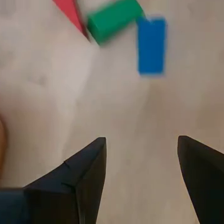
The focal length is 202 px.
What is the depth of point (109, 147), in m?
0.252
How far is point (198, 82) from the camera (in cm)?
23.7
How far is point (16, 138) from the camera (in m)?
0.259
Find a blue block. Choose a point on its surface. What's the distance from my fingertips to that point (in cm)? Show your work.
Where the fingertips would meet: pixel (141, 149), depth ≈ 11.0 cm
Blue block: pixel (151, 45), depth ≈ 22.3 cm
Forward = object depth - fingertip depth = 22.3 - 11.0 = 11.3 cm
Right of the fingertips ≈ 2.2 cm
Down from the fingertips ≈ -9.6 cm
Total distance = √(forward² + right² + down²) = √(11.3² + 2.2² + (-9.6)²) = 15.0 cm
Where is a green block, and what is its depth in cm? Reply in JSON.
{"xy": [115, 18], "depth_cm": 21.9}
